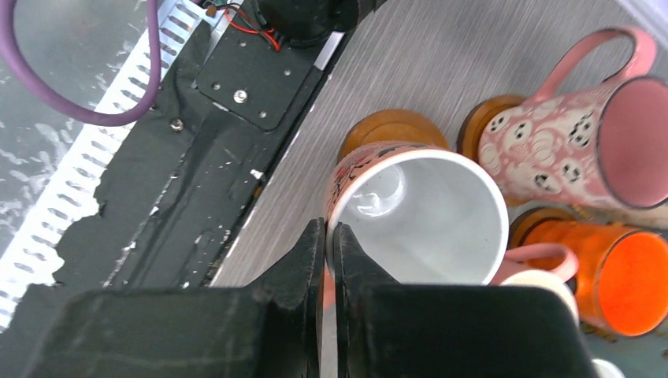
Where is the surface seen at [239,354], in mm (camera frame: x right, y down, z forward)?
(-9, 15, 30)

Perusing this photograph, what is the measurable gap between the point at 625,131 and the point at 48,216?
43.1 centimetres

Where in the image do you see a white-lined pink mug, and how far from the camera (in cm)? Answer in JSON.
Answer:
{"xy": [425, 213], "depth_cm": 19.0}

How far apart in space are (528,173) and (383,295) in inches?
10.76

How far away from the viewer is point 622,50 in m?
0.374

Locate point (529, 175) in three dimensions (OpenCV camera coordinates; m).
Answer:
(0.150, -0.012, 0.263)

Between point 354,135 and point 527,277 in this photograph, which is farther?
point 354,135

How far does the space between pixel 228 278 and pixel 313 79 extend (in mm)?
179

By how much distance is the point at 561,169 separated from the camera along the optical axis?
0.233 meters

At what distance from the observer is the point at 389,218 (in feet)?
0.679

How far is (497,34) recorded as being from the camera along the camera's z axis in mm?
332

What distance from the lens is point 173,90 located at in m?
0.255

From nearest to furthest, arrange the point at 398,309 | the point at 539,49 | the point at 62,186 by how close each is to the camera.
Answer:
1. the point at 398,309
2. the point at 62,186
3. the point at 539,49

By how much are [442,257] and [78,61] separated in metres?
0.279

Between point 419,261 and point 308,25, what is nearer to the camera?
point 419,261

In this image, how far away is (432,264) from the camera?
6.85 inches

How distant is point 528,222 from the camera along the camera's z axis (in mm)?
340

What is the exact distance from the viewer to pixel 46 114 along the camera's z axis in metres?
0.237
